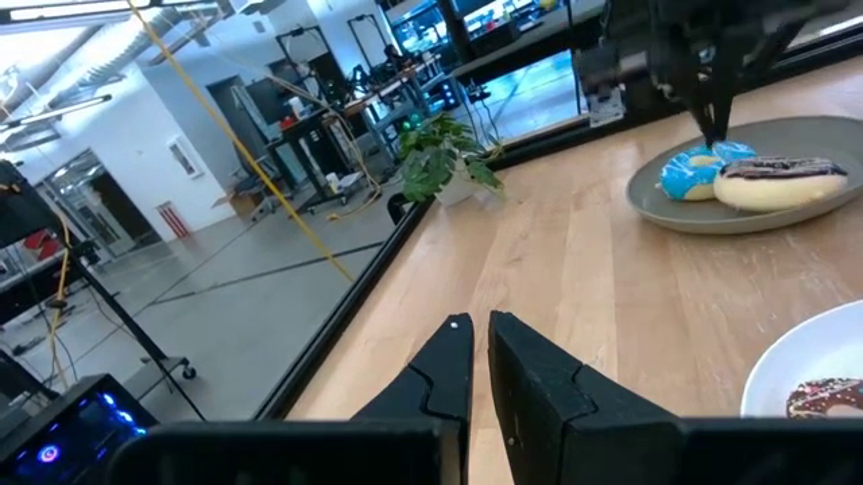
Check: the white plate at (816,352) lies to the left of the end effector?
nope
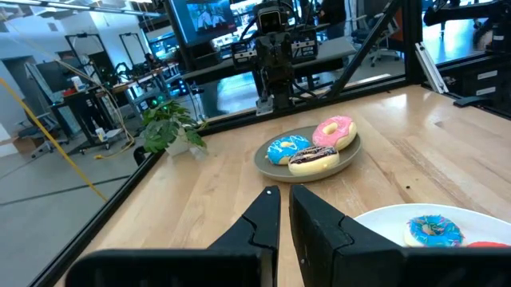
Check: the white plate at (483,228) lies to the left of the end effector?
nope
